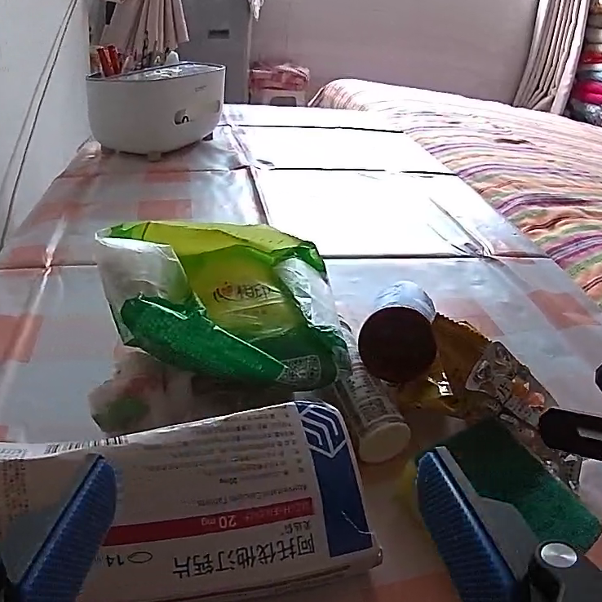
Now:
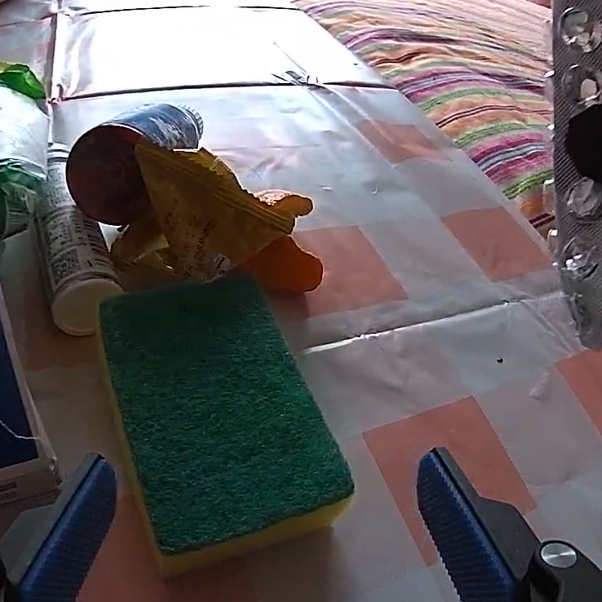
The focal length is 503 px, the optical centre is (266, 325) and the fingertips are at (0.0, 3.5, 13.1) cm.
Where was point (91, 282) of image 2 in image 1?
[397, 424]
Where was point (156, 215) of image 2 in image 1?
[434, 377]
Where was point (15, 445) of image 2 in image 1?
[358, 538]
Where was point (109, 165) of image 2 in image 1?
[401, 337]
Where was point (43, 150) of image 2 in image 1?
[339, 317]
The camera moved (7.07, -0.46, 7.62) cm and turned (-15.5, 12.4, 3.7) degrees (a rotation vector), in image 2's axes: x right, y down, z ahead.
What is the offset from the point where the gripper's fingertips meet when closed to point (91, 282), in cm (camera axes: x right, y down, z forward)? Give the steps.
In image 1: (397, 424)
Lens distortion: small
With the camera's turn undone = (397, 424) rotated by (15.5, -12.4, -3.7) degrees = (285, 280)
Parallax in x = 285 - 91 = 194 px
Pixels from centre = 285 - 266 = 19 px
Depth = (focal length · move right - pixels from centre · move ahead) / parallax = (503 · 7.07 - 19 · 7.62) / 194 = (3556.21 - 144.78) / 194 = 3411.43 / 194 = 17.6 cm
Right of the camera ≈ -6.4 cm
Down from the camera ≈ -1.6 cm
Offset = (right, down, depth) - fingertips = (-6.4, -1.6, 17.6) - (0.0, 3.5, 13.1) = (-6.4, -5.1, 4.5) cm
Is that point where the fingertips would close? no
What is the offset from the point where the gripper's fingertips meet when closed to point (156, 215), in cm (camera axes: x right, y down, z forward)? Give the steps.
In image 1: (434, 377)
Lens distortion: too large to triangulate
Depth ≈ 18.6 cm
Right of the camera ≈ -4.2 cm
Down from the camera ≈ -4.2 cm
Offset = (right, down, depth) - fingertips = (-4.2, -4.2, 18.6) - (0.0, 3.5, 13.1) = (-4.2, -7.7, 5.5) cm
Is that point where the fingertips would close? no
